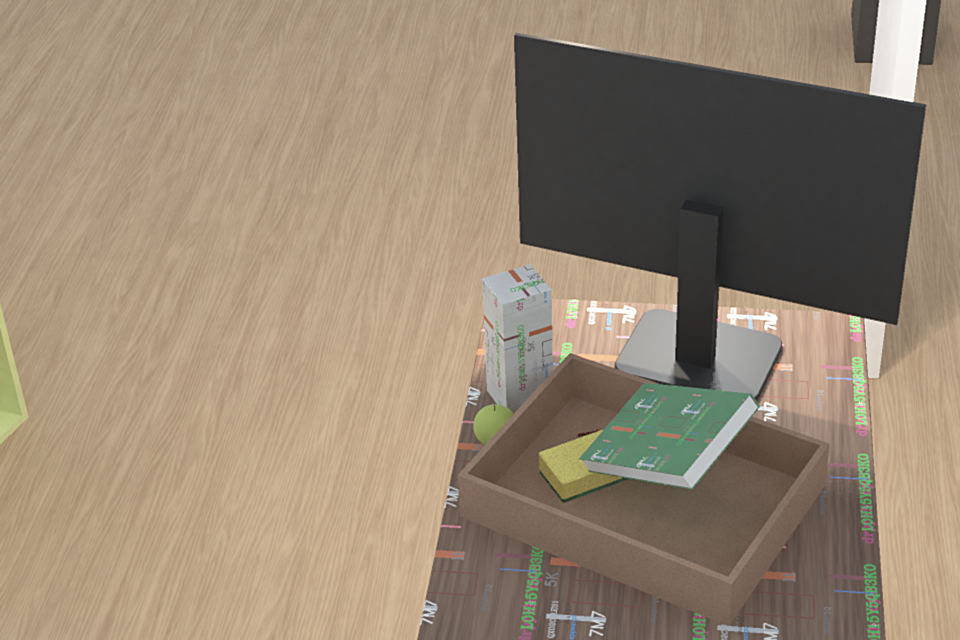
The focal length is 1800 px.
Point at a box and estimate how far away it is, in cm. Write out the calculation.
Position in the image: (517, 334)
Edges: (516, 268), (522, 403)
Size in the image = sqrt((522 - 516)^2 + (403 - 268)^2) = 135 px
Physical size: about 20.3 cm
Distance = focal length * physical size / size in the image = 1800 * 20.3 / 135 = 270.7 cm
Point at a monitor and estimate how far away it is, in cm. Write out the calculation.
Position in the image: (715, 195)
Edges: (519, 196), (905, 263)
Size in the image = sqrt((905 - 519)^2 + (263 - 196)^2) = 392 px
Physical size: about 56.3 cm
Distance = focal length * physical size / size in the image = 1800 * 56.3 / 392 = 258.5 cm
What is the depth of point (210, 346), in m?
4.174
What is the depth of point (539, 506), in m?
2.330
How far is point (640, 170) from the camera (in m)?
2.521
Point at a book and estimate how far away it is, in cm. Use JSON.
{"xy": [669, 434], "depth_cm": 233.4}
